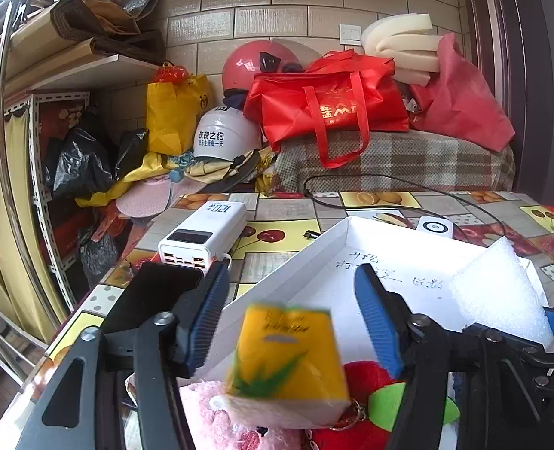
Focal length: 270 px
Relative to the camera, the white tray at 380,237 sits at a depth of thirty-one centimetres.
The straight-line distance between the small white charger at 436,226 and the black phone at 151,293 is thirty-nine centimetres.
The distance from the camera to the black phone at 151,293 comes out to twenty-two centimetres.
